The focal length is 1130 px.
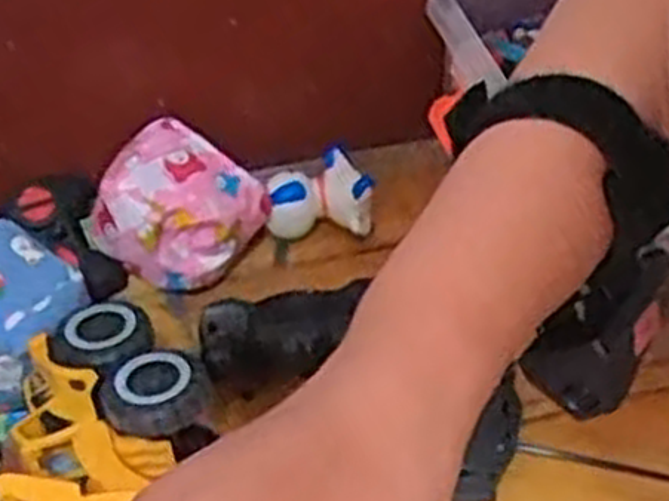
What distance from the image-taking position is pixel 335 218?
751 mm

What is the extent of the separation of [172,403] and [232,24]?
26.4 cm

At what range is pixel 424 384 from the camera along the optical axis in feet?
0.949

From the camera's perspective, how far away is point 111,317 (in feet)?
1.977

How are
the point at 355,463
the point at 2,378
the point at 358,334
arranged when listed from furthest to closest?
the point at 2,378 > the point at 358,334 > the point at 355,463

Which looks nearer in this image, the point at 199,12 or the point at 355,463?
the point at 355,463

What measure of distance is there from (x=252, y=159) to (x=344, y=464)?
0.521 metres

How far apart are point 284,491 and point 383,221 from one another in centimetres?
51.2

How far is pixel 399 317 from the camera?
30.6cm

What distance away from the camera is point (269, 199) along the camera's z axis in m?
0.715

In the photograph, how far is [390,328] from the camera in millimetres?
304

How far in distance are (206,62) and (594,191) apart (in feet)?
1.347

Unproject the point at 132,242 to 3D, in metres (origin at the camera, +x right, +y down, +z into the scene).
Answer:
(-0.122, -0.004, 0.678)

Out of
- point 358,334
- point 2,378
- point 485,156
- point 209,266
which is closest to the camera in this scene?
point 358,334

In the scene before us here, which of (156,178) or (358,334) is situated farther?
(156,178)

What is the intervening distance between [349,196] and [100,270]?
0.561ft

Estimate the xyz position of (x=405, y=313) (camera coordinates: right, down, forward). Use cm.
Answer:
(1.9, 1.7, 30.7)

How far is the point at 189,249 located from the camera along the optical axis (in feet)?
2.238

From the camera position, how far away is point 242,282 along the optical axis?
742 millimetres

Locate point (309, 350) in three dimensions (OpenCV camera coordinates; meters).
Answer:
(-0.014, 0.055, 0.616)

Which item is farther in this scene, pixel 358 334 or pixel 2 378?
pixel 2 378

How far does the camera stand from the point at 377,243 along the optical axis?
76.5cm

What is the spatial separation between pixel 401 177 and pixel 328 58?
0.344ft
